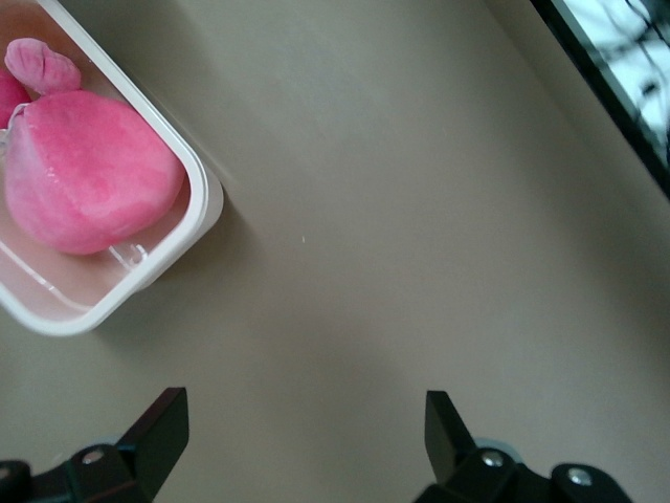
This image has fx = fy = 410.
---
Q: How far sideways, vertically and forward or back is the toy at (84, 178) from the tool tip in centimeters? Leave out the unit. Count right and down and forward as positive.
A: -23.1, -10.5, 23.9
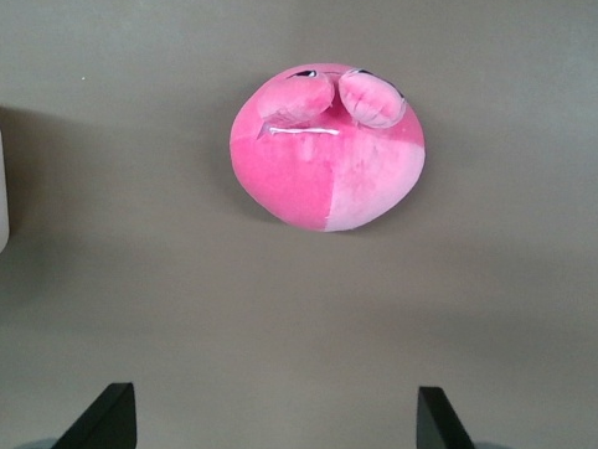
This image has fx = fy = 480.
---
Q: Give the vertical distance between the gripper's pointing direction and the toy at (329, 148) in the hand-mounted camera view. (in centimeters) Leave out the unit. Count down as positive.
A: -9.5
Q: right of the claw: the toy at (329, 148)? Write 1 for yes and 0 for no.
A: 1
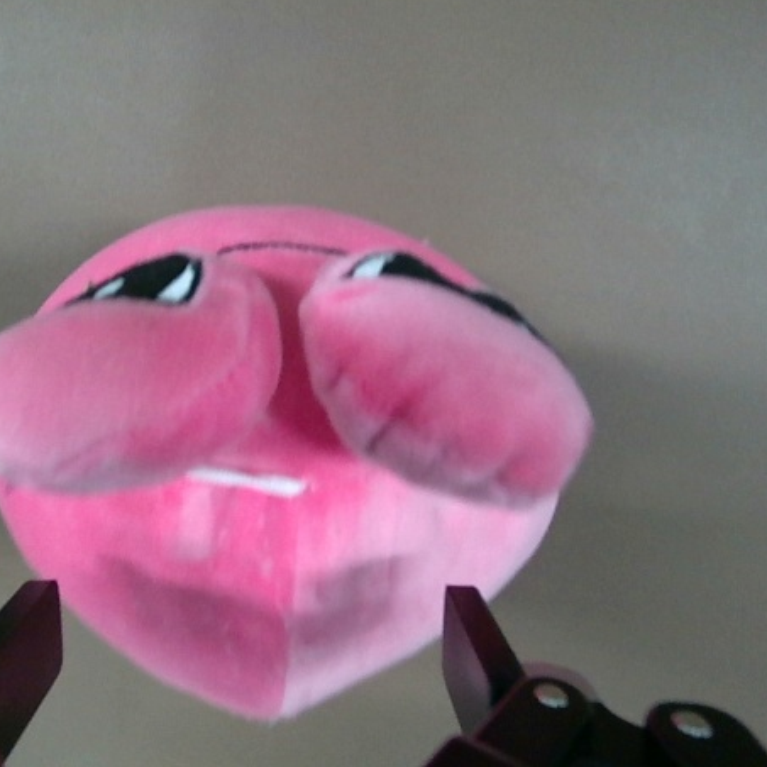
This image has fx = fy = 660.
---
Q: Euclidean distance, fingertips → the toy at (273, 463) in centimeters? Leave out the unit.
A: 4.3
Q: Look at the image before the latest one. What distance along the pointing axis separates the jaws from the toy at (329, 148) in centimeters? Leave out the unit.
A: 25.4
